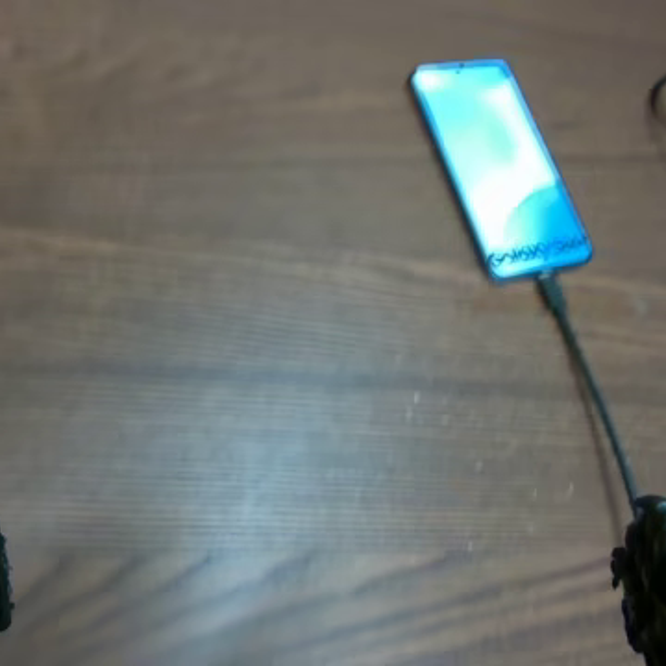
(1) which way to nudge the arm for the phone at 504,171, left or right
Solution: right
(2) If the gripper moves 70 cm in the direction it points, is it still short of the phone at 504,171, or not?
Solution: no
